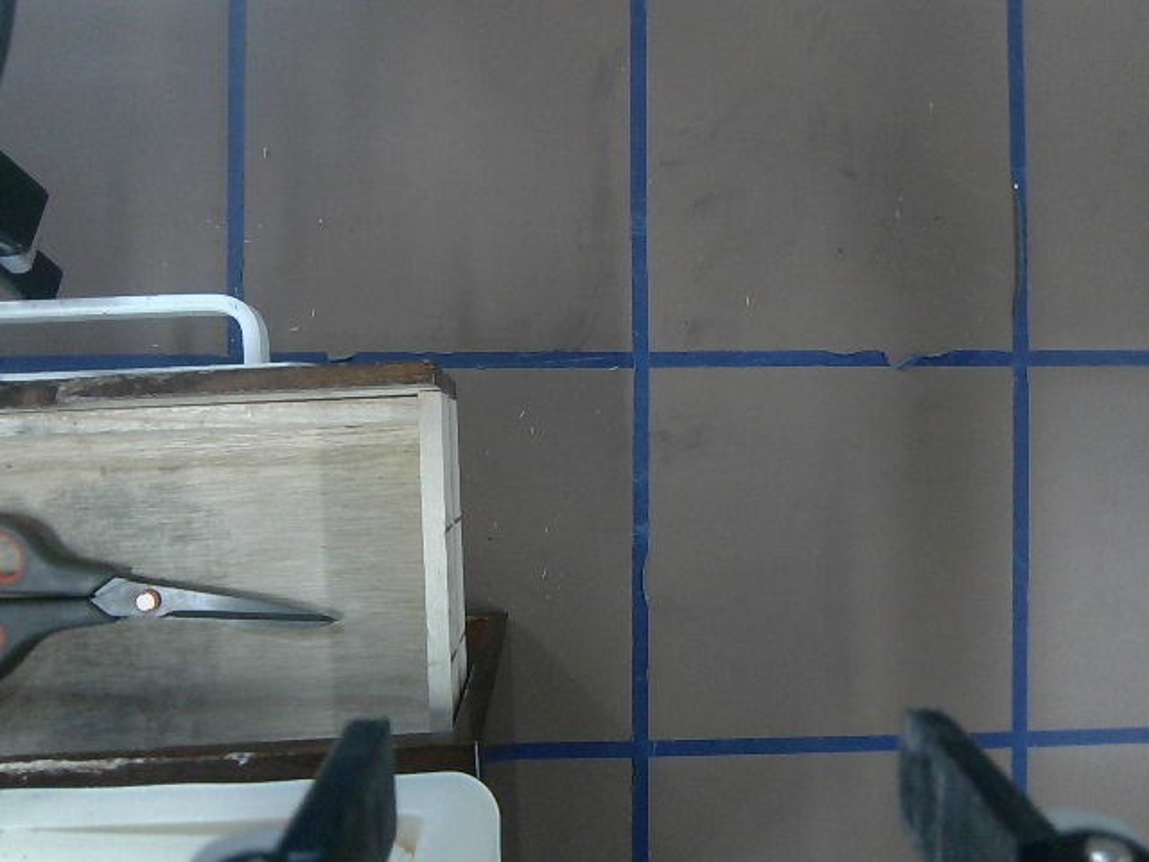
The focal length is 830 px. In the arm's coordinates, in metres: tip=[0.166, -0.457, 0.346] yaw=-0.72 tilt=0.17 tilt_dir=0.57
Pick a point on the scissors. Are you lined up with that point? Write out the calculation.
Scissors: pixel (61, 591)
Where the gripper would land: (577, 564)
Gap right in the image ≈ -0.230 m
Gap up in the image ≈ 0.006 m (measured parallel to the ground, though from here the point appears below the landing spot)
Image right, in the arm's axes = (cos(yaw), sin(yaw)) = (cos(-0.72), sin(-0.72)) = (0.752, -0.659)
Image up, in the arm's axes = (-sin(yaw), cos(yaw)) = (0.659, 0.752)
Move = gap right × image right + gap up × image up = -0.230 × (0.752, -0.659) + 0.006 × (0.659, 0.752) = (-0.169, 0.156) m
Goal = tip + move = (0.166, -0.457) + (-0.169, 0.156) = (-0.003, -0.301) m
Distance to move = √((-0.169)² + 0.156²) = 0.230 m
Lined up (within 0.02 m)? 0.230 ≥ 0.02, so no
